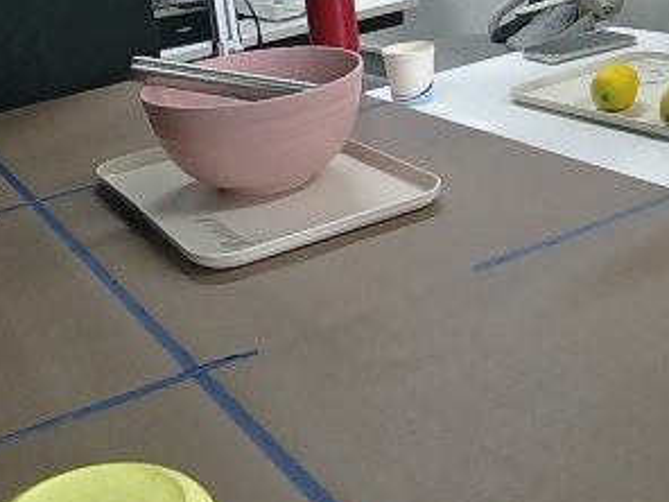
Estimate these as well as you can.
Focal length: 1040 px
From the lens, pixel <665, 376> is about fifty-eight centimetres away.
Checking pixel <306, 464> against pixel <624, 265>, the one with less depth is pixel <306, 464>.
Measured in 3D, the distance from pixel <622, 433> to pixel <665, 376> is six centimetres.
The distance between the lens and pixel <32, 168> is one hundred seven centimetres.
